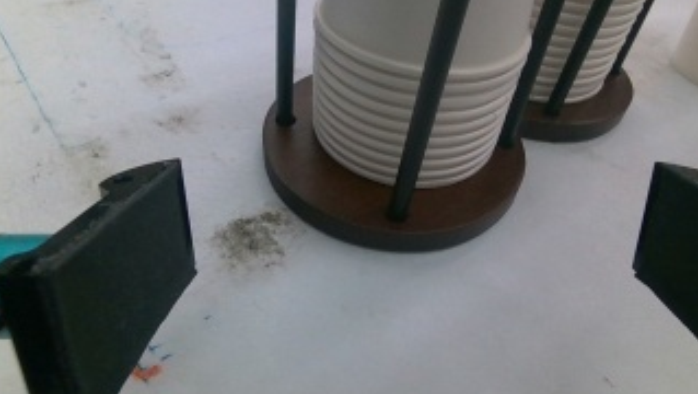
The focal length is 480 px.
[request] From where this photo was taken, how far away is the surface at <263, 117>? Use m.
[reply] That's 0.214 m.
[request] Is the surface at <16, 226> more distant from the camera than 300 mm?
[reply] No
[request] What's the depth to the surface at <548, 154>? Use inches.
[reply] Estimated at 8.3 in.
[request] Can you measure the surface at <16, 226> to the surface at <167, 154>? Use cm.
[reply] approx 5.5 cm
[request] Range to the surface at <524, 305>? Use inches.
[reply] Roughly 6.1 in.
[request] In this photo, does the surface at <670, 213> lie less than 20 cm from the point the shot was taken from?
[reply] Yes
